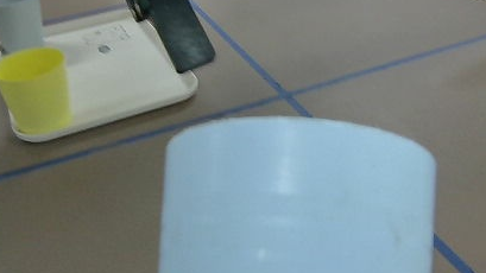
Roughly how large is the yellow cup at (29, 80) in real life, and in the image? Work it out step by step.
Actual size ≈ 9.6 cm
Opposite edges: (25, 50), (38, 133)
Size in the image = √((38 - 25)² + (133 - 50)²) = 84 px
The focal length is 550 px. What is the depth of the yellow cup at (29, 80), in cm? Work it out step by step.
Distance = focal length · actual size / size in the image = 550 · 9.6 / 84 = 62.9 cm
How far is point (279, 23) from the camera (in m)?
0.83
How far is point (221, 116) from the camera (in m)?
0.63
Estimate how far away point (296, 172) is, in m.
0.10
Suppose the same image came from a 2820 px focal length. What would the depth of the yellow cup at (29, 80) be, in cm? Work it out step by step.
Distance = focal length · actual size / size in the image = 2820 · 9.6 / 84 = 322.3 cm
